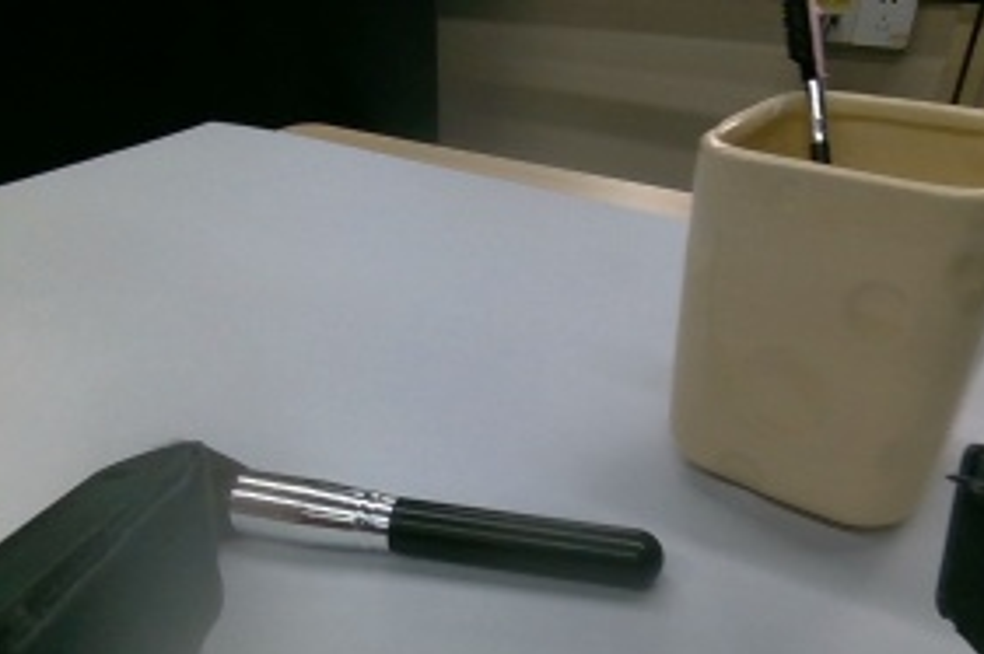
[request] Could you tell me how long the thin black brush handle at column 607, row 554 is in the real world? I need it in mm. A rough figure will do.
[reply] 79 millimetres, roughly.
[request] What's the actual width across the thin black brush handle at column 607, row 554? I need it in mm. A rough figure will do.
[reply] Around 17 millimetres across.
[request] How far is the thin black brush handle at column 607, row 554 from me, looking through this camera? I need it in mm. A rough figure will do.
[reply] 214 millimetres from the camera.
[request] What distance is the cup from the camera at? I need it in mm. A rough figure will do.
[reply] Roughly 186 millimetres from the viewpoint.
